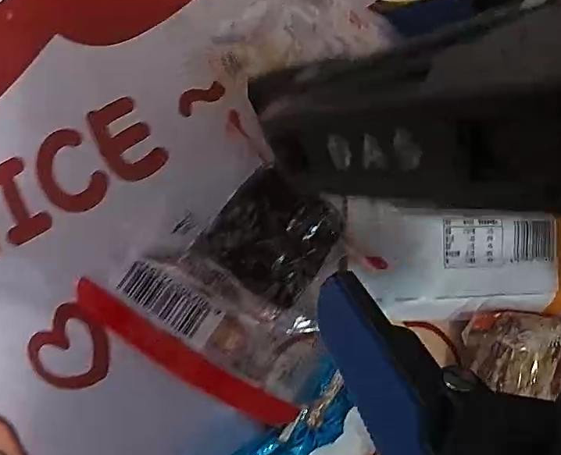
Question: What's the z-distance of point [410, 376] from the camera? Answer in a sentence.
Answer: The estimated depth of point [410, 376] from the camera is 8.7 cm.

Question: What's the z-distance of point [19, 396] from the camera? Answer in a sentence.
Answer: The estimated depth of point [19, 396] from the camera is 14.3 cm.

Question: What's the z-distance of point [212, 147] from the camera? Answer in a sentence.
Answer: The estimated depth of point [212, 147] from the camera is 17.3 cm.

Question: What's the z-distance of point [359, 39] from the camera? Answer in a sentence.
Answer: The estimated depth of point [359, 39] from the camera is 15.6 cm.

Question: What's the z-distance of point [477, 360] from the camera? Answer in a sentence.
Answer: The estimated depth of point [477, 360] from the camera is 16.5 cm.

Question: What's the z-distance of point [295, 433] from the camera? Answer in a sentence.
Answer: The estimated depth of point [295, 433] from the camera is 14.3 cm.

